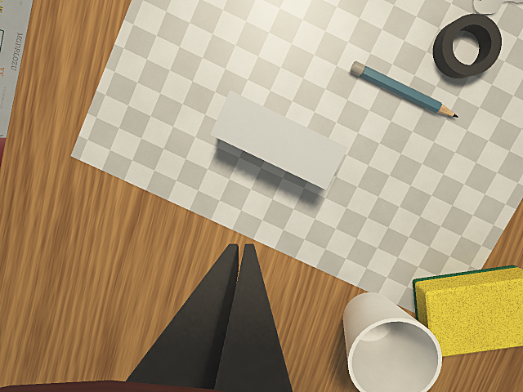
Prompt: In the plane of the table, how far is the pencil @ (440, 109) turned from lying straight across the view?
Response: ~25°

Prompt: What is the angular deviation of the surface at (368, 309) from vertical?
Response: ~8°

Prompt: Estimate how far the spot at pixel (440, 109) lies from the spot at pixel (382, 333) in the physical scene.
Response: ~216 mm

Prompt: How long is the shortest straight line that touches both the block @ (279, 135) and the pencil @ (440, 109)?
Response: ~62 mm

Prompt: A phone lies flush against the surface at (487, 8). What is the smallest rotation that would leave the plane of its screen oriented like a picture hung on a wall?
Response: ~90°

